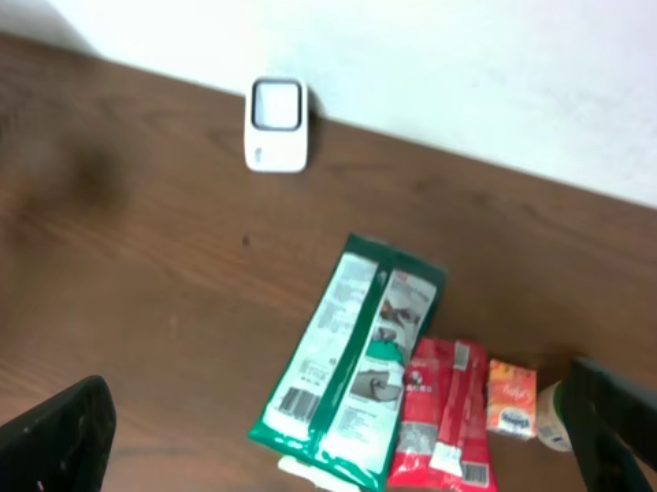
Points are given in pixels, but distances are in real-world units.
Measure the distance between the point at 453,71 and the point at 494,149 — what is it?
0.15 meters

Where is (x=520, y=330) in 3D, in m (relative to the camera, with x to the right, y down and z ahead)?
(0.246, 0.108, 0.567)

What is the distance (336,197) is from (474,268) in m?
0.22

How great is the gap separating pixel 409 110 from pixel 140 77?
18.14 inches

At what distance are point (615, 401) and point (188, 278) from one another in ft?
1.77

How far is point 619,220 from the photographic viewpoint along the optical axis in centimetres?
67.9

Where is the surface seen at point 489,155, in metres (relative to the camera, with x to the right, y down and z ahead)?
(0.256, -0.145, 0.706)

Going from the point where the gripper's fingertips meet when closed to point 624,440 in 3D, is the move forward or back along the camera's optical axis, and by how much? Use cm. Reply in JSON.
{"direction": "back", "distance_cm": 1.9}

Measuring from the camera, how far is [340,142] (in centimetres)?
71.1

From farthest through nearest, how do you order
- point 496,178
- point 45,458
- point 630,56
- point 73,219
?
point 496,178 → point 73,219 → point 630,56 → point 45,458

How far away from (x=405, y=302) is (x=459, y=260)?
0.12 metres

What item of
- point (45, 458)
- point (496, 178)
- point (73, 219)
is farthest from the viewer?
point (496, 178)

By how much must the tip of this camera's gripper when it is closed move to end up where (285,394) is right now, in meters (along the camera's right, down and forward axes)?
(-0.044, 0.121, 0.369)

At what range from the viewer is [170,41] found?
0.71m

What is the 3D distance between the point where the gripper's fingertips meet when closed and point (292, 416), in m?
0.38

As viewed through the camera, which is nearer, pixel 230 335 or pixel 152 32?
pixel 230 335

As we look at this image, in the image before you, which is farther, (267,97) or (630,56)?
(267,97)

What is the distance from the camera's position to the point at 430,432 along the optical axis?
461 mm

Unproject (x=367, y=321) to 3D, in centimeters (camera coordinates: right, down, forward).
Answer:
(4.6, 8.9, 52.1)

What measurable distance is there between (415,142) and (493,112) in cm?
13.2

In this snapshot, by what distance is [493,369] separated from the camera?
50.8cm

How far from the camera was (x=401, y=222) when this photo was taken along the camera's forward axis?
2.096 ft

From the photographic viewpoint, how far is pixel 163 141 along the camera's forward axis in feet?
2.24

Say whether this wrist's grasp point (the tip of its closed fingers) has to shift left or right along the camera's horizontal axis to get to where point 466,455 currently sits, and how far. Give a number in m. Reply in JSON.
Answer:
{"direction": "right", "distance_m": 0.141}

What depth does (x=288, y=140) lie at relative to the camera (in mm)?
620

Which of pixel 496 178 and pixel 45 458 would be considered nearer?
pixel 45 458

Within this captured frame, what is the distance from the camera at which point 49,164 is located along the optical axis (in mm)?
643
